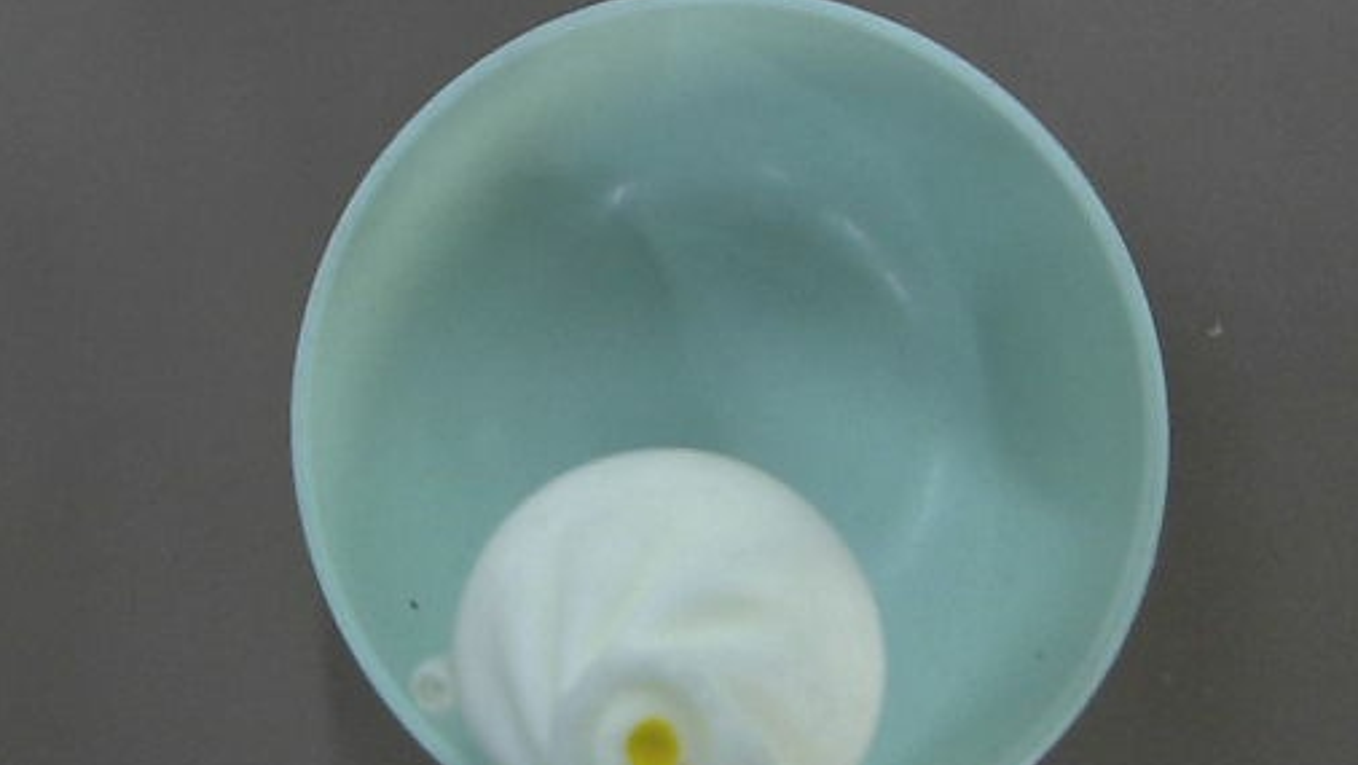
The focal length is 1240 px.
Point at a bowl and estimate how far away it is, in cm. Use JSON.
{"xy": [747, 224], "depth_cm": 24.0}
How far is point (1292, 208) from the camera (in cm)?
22.6
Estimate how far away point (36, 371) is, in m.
0.284
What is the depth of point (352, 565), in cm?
20.5
